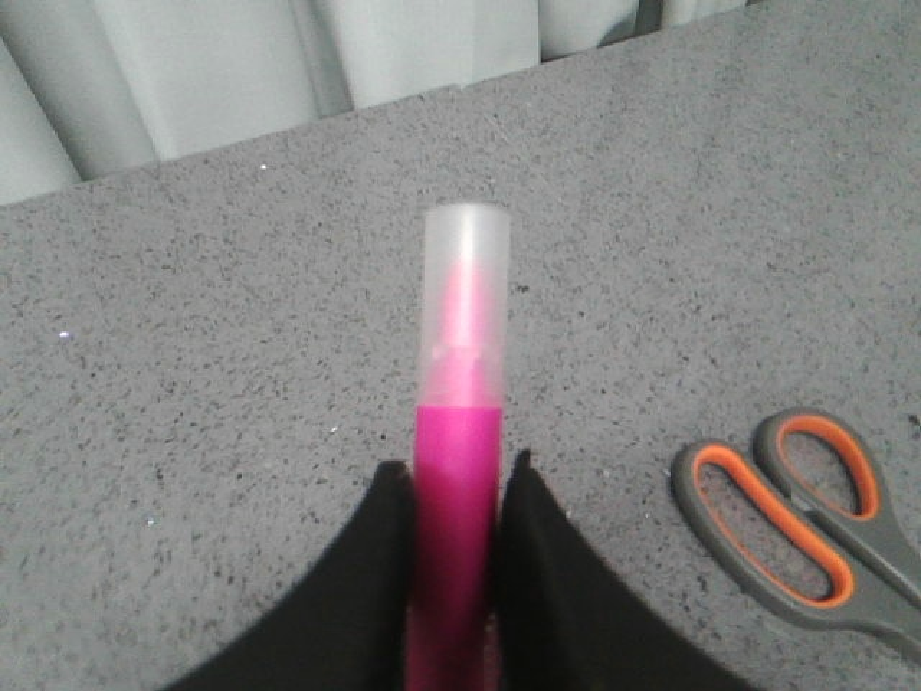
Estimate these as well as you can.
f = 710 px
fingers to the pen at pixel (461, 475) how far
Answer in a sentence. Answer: The distance separating the pen at pixel (461, 475) from the fingertips is 0.016 m.
